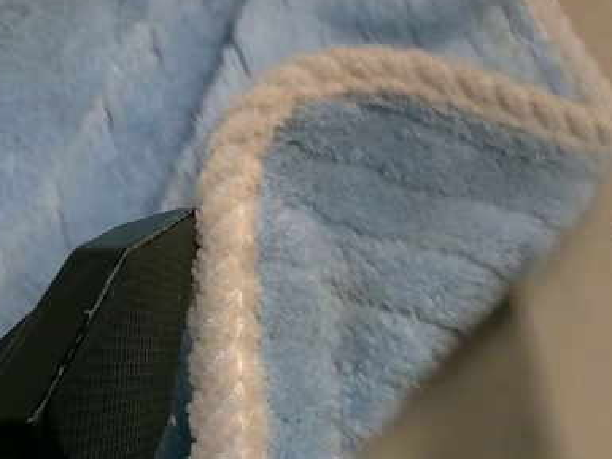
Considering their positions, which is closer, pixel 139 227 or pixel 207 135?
pixel 139 227

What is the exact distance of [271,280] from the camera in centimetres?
10.3

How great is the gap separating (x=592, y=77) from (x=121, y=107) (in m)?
0.10

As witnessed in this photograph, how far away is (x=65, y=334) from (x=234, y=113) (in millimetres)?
52

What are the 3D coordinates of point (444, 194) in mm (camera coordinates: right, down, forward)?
(25, -6, 112)

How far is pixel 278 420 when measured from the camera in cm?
9.6

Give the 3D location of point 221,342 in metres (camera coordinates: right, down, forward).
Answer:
(-0.012, 0.016, 0.094)

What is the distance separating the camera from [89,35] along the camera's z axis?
0.14 meters

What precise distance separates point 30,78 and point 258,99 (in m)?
0.06

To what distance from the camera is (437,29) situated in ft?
0.42

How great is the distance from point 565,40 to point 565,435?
78mm

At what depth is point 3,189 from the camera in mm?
127

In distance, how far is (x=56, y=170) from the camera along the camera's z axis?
0.13 metres

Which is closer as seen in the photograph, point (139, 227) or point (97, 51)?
point (139, 227)

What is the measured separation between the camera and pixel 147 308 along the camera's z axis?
0.269ft

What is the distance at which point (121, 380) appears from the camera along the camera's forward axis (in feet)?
0.25

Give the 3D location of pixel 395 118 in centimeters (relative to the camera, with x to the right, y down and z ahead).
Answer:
(1.6, -2.0, 11.0)

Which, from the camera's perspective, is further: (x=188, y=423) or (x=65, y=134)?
(x=65, y=134)

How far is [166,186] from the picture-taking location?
0.12 metres

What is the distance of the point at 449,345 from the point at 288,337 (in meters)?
0.03

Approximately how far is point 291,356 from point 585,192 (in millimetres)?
62
